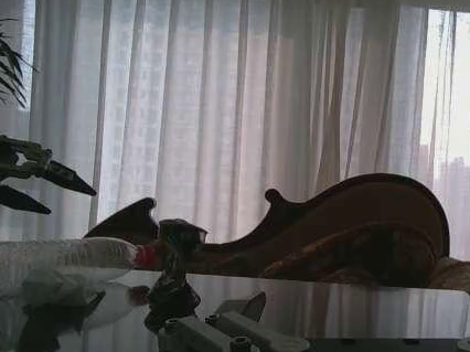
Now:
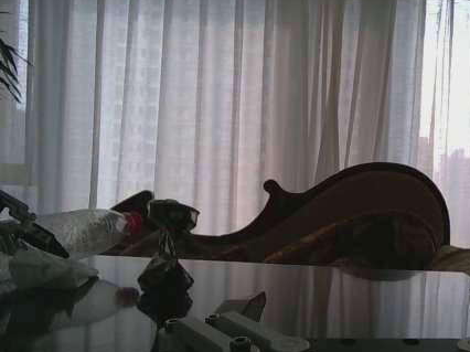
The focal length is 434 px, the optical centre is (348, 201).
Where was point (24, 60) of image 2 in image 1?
[30, 65]
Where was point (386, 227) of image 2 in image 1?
[386, 239]
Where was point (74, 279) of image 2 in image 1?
[84, 297]
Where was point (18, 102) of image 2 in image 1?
[22, 106]
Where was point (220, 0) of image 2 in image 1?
[224, 9]
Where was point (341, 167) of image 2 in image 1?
[342, 176]
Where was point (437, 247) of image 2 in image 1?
[436, 259]
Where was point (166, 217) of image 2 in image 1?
[175, 238]
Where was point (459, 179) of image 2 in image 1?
[459, 188]
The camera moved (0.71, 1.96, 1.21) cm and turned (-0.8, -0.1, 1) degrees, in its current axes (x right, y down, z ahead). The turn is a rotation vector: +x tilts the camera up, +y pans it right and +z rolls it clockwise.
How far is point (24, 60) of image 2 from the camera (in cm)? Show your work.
Same point in image 1: (30, 65)
Lens distortion: small
Without the rotation = (30, 65) rotated by (0.8, 0.1, -1) degrees = (27, 64)
Shift in y = 64 - 60 = 4 px, too small to triangulate
Estimated depth ≈ 239.8 cm
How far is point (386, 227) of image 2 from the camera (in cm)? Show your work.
Same point in image 1: (386, 239)
Lens distortion: small
Without the rotation = (386, 239) rotated by (0.8, 0.1, -1) degrees = (387, 232)
Shift in y = 232 - 227 = 5 px, too small to triangulate
Estimated depth ≈ 165.0 cm
